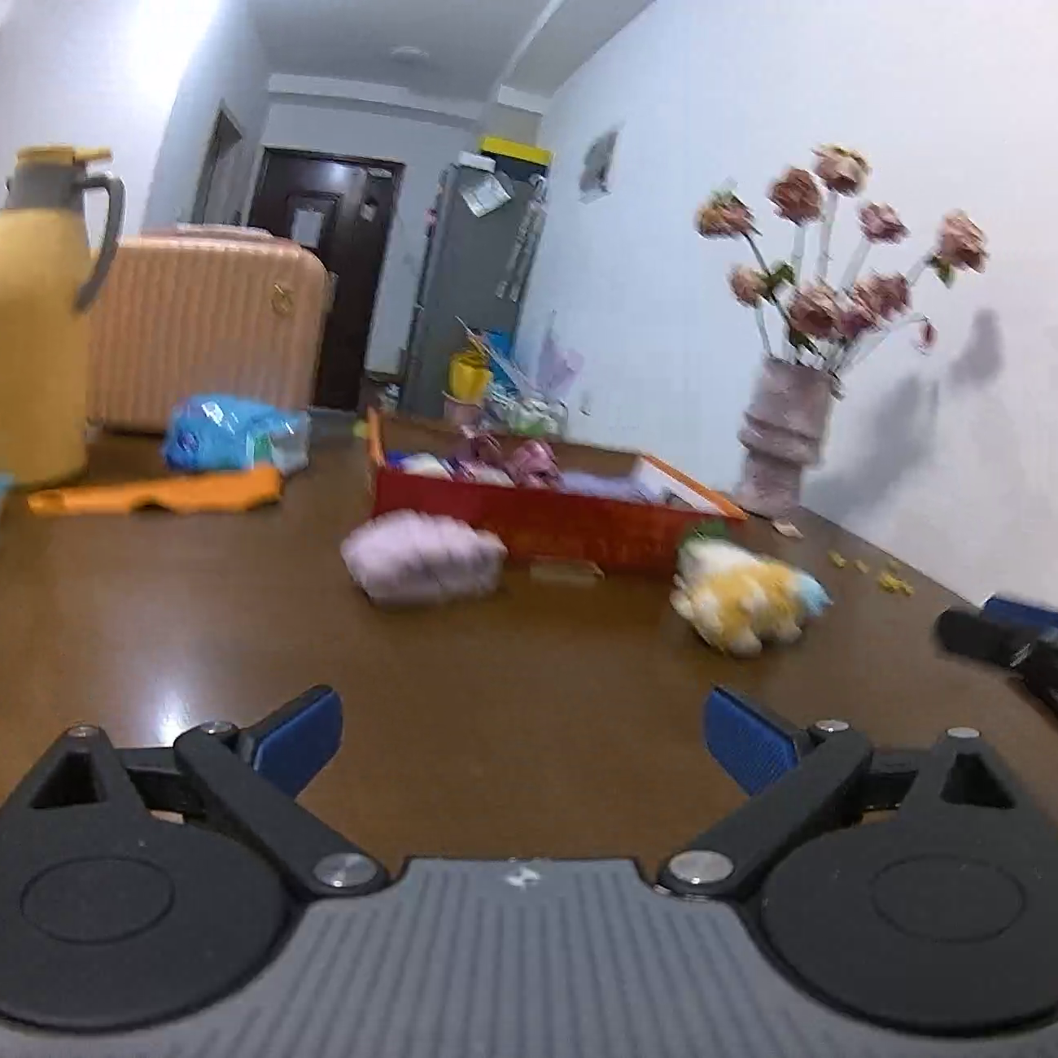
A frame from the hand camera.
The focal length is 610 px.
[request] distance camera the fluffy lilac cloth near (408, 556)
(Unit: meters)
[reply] 0.378 m
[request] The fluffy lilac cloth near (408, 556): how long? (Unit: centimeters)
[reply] 11.2 cm
